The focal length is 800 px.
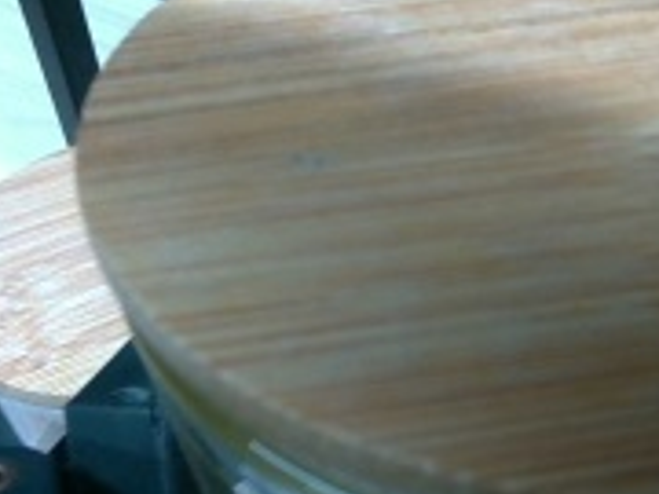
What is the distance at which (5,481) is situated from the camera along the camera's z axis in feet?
0.251

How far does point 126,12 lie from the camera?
42.4 centimetres

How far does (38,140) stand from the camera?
350 mm

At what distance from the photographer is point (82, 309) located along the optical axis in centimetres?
13.5

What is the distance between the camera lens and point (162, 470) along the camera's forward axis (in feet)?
0.262

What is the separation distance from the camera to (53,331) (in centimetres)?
13.2

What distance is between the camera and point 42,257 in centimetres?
14.4
